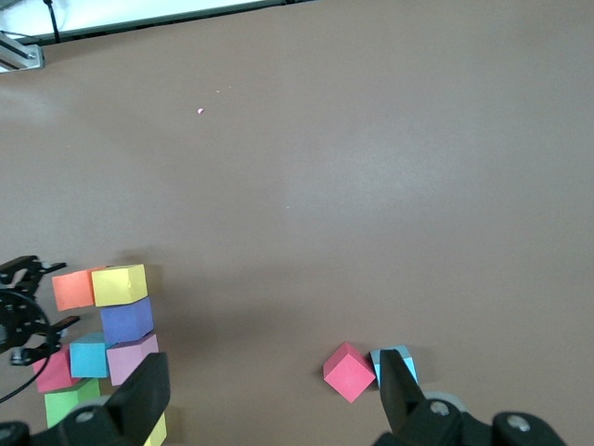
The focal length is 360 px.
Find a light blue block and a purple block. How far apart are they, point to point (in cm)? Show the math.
Light blue block: at (89, 348), depth ~ 59.5 cm
Purple block: at (126, 322), depth ~ 58.9 cm
Offset in the image plane ~ 8.0 cm
Depth offset = 59.5 - 58.9 = 0.6 cm
Straight-line distance = sqrt(offset in the image plane**2 + depth offset**2) = sqrt(8.0**2 + 0.6**2) = 8.0 cm
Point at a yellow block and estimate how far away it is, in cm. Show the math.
Pixel: (118, 285)
Edge pixels: (118, 267), (121, 304)
Apparent size = sqrt((121 - 118)**2 + (304 - 267)**2) = 37 px
Real size ~ 6.1 cm
Depth = focal length * real size / apparent size = 360 * 6.1 / 37 = 59.4 cm
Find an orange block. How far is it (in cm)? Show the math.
Pixel: (72, 288)
Edge pixels: (78, 272), (86, 305)
Apparent size = sqrt((86 - 78)**2 + (305 - 272)**2) = 34 px
Real size ~ 5.7 cm
Depth = focal length * real size / apparent size = 360 * 5.7 / 34 = 60.4 cm
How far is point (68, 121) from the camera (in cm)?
64.8
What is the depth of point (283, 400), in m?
0.636
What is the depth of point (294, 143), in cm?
62.6
